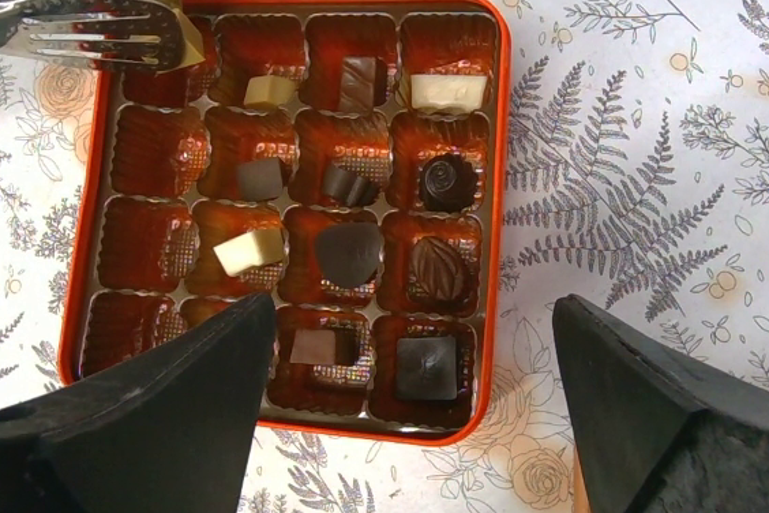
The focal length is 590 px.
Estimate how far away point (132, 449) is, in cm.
7.8
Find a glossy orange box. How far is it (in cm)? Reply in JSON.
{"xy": [288, 34], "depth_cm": 27.6}
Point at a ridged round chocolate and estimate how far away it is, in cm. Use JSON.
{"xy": [441, 273], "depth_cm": 27.3}
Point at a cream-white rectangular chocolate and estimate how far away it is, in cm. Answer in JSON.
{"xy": [251, 250], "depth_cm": 26.7}
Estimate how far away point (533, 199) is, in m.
0.29
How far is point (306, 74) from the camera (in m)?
0.27
